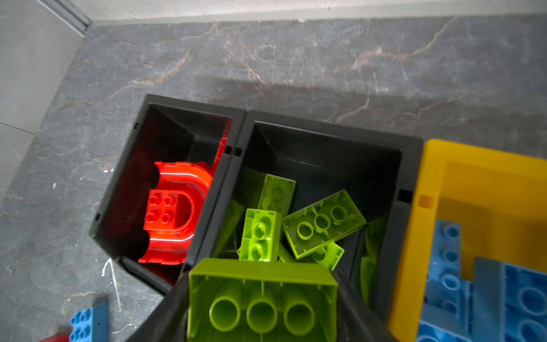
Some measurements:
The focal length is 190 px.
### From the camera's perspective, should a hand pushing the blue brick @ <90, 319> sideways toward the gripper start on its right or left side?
left

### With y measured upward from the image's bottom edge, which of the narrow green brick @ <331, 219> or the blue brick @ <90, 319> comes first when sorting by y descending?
the narrow green brick

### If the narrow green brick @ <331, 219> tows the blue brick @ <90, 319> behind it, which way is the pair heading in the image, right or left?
right

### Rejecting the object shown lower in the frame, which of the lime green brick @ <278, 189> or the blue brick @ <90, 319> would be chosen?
the lime green brick

